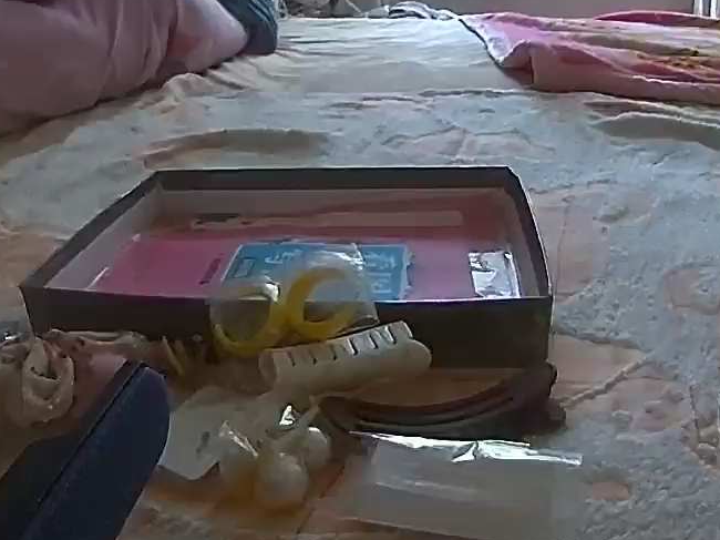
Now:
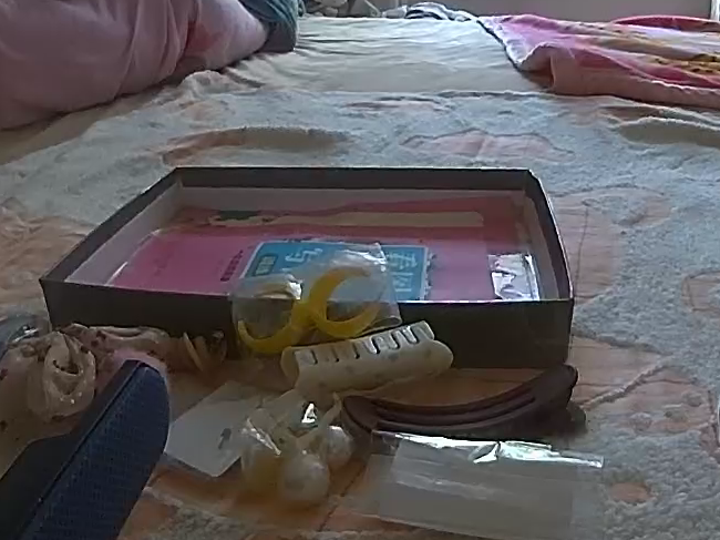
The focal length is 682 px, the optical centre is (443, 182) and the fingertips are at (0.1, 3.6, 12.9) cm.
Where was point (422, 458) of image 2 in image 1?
[400, 459]
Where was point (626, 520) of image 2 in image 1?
[606, 519]
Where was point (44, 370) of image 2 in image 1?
[23, 377]
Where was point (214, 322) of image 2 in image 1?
[192, 325]
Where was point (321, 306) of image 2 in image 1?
[298, 307]
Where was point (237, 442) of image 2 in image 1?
[216, 446]
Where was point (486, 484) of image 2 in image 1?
[464, 484]
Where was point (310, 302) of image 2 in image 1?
[288, 303]
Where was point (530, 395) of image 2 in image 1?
[508, 393]
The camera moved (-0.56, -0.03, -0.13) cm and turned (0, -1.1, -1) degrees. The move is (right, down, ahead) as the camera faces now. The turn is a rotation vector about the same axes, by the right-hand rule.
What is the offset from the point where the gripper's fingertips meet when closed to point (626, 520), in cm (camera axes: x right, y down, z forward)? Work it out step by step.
Same point in image 1: (606, 519)
Lens distortion: too large to triangulate
Estimated depth ≈ 22.9 cm
Right of the camera ≈ 6.9 cm
Down from the camera ≈ 12.8 cm
From the fingertips = (right, down, depth) - fingertips = (6.9, 12.8, 22.9) - (0.1, 3.6, 12.9) = (6.8, 9.2, 10.0) cm
Is that point where the fingertips would close? no
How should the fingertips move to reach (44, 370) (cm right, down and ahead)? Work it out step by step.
Same point in image 1: (23, 377)
Lens distortion: too large to triangulate
Estimated depth ≈ 24.3 cm
Right of the camera ≈ -16.8 cm
Down from the camera ≈ 7.9 cm
From the fingertips = (right, down, depth) - fingertips = (-16.8, 7.9, 24.3) - (0.1, 3.6, 12.9) = (-16.9, 4.3, 11.4) cm
Is that point where the fingertips would close? no
